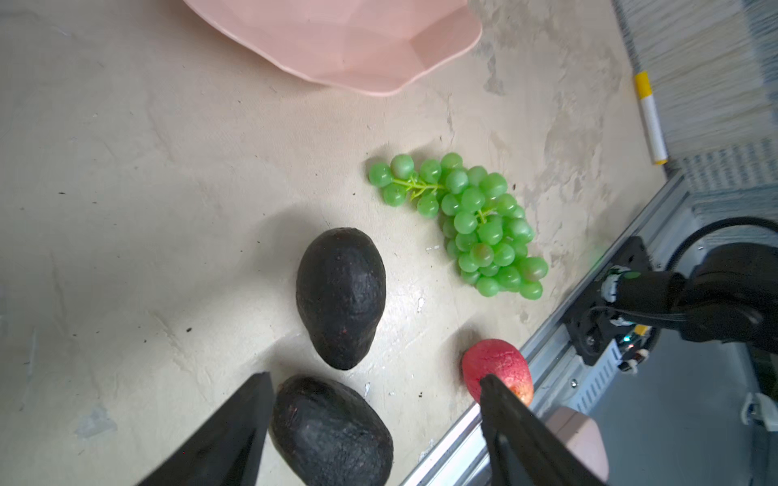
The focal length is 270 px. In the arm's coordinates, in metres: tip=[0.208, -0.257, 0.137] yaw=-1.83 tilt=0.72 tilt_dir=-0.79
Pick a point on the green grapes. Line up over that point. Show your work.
Green grapes: pixel (471, 223)
Where the gripper would land: (328, 343)
Gap right in the image ≈ 0.112 m
Gap up in the image ≈ 0.075 m
Image right, in the arm's axes = (cos(yaw), sin(yaw)) = (cos(-1.83), sin(-1.83)) = (-0.256, -0.967)
Image up, in the arm's axes = (-sin(yaw), cos(yaw)) = (0.967, -0.256)
Move = gap right × image right + gap up × image up = 0.112 × (-0.256, -0.967) + 0.075 × (0.967, -0.256) = (0.044, -0.128) m
Goal = tip + move = (0.208, -0.257) + (0.044, -0.128) = (0.252, -0.385) m
Distance to move = √(0.044² + (-0.128)²) = 0.135 m
Lined up before moving (within 0.02 m)? 0.135 ≥ 0.02, so no
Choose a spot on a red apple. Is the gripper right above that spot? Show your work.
Red apple: pixel (492, 361)
Where the gripper would land: (328, 343)
Gap right in the image ≈ 0.136 m
Gap up in the image ≈ -0.028 m
Image right, in the arm's axes = (cos(yaw), sin(yaw)) = (cos(-1.83), sin(-1.83)) = (-0.256, -0.967)
Image up, in the arm's axes = (-sin(yaw), cos(yaw)) = (0.967, -0.256)
Move = gap right × image right + gap up × image up = 0.136 × (-0.256, -0.967) + (-0.028) × (0.967, -0.256) = (-0.062, -0.124) m
Goal = tip + move = (0.208, -0.257) + (-0.062, -0.124) = (0.146, -0.381) m
Distance to move = √((-0.062)² + (-0.124)²) = 0.139 m
Lined up (within 0.02 m)? 0.139 ≥ 0.02, so no
